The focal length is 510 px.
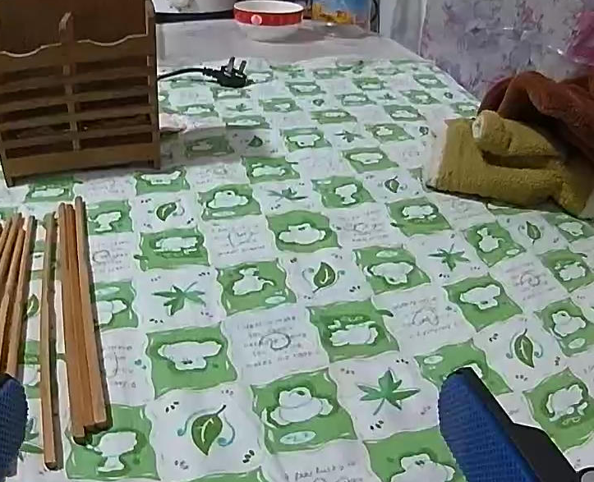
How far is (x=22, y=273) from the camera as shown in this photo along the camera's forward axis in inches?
11.46

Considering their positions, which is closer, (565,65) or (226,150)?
(226,150)

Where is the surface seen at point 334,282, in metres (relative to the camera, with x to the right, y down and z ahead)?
(0.024, 0.026, 0.316)

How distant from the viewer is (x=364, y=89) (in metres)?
0.614

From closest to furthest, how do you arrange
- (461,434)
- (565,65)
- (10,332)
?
1. (461,434)
2. (10,332)
3. (565,65)

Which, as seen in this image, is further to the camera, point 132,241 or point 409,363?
point 132,241

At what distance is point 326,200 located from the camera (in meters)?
0.393

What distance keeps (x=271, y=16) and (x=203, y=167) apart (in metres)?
0.465

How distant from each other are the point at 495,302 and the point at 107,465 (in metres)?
0.248

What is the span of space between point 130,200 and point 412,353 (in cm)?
23.8

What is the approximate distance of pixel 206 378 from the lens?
249 mm

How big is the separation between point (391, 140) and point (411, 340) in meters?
0.266

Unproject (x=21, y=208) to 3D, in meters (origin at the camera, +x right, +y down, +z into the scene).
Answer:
(-0.216, -0.025, 0.356)

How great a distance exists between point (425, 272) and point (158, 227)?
18.8 cm

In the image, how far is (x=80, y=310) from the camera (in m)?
0.274

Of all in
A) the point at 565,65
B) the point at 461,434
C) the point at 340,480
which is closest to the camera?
the point at 461,434

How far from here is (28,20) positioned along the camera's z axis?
359 millimetres

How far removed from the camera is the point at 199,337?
0.272 m

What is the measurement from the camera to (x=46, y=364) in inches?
9.39

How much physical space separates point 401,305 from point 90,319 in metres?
0.185

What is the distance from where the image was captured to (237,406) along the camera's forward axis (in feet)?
0.778

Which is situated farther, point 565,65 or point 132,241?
point 565,65

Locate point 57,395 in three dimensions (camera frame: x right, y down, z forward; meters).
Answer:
(-0.121, 0.080, 0.229)
